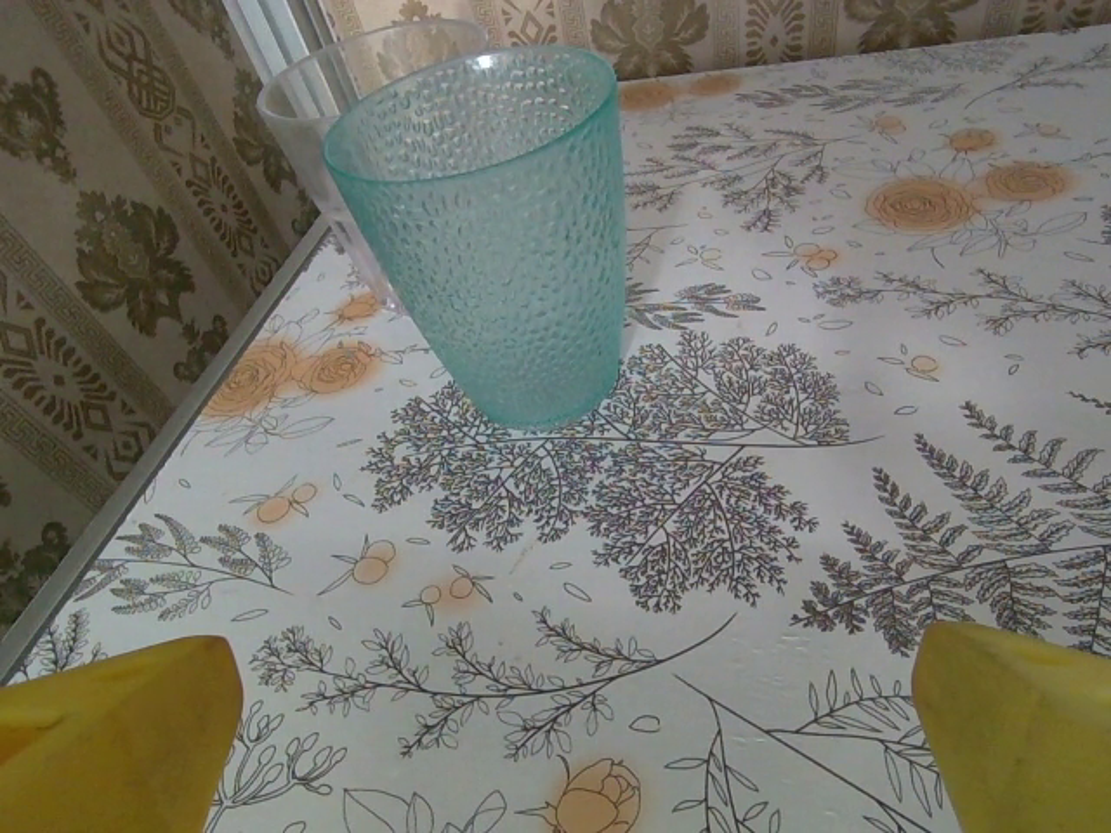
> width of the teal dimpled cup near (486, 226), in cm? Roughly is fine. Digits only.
7
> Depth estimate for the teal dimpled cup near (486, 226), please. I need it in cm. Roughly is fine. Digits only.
16
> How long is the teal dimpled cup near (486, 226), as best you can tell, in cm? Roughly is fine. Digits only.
11
